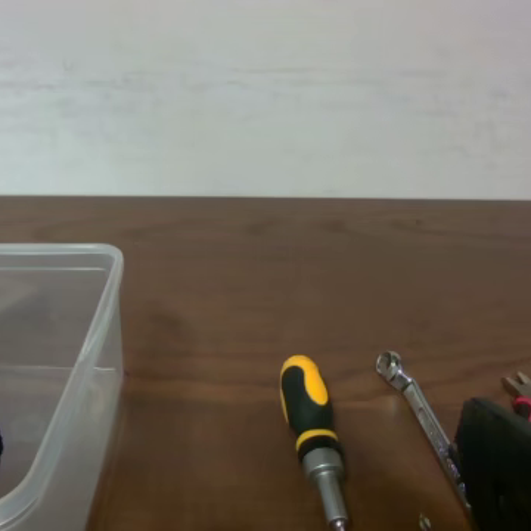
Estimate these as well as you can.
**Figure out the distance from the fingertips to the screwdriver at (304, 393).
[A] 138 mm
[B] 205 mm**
B

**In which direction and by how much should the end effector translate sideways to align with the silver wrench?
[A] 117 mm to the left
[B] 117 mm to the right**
B

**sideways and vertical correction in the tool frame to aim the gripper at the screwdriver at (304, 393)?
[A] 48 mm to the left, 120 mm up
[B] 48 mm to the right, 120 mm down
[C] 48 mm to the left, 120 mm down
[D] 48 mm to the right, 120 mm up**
B

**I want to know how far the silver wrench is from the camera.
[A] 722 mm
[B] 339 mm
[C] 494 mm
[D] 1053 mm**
B

